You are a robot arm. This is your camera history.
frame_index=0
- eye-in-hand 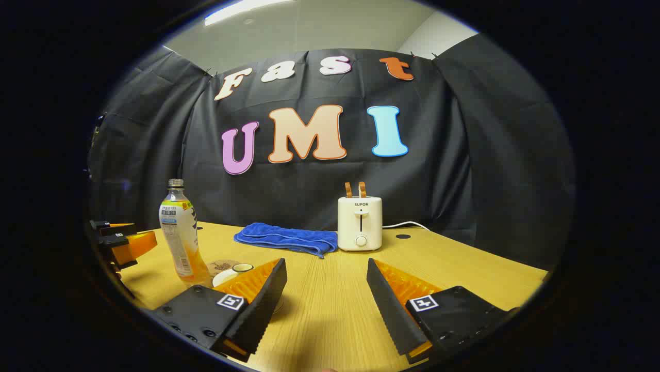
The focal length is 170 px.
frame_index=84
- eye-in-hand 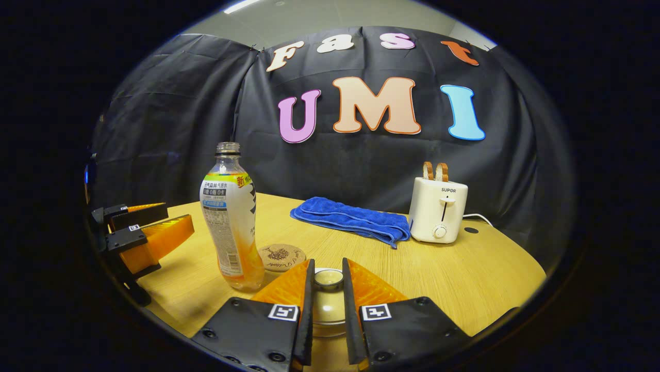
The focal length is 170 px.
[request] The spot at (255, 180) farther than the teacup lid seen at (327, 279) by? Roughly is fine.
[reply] It's 89 cm deeper.
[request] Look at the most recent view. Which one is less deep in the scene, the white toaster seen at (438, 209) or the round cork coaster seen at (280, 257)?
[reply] It's the round cork coaster.
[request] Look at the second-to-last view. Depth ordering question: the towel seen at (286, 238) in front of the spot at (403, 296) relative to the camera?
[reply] no
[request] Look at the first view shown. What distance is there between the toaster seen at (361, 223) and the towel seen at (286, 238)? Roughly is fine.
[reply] They're about 23 cm apart.
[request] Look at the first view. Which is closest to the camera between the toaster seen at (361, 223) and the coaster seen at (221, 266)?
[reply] Going with the coaster.
